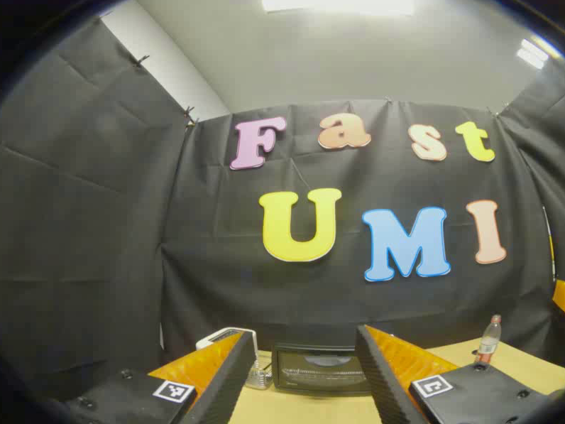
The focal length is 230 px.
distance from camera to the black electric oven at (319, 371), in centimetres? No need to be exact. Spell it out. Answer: Forty-four centimetres
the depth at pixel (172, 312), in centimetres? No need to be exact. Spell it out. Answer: Eighty-nine centimetres
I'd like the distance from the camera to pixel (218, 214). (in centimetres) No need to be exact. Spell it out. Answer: One hundred three centimetres
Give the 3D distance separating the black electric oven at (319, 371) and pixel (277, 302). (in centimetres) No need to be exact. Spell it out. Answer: Forty centimetres
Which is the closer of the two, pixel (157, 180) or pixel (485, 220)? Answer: Pixel (485, 220)
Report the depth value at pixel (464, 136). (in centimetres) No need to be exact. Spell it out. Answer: Eighty-nine centimetres
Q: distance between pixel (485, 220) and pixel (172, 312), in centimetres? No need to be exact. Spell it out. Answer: One hundred fifty-three centimetres
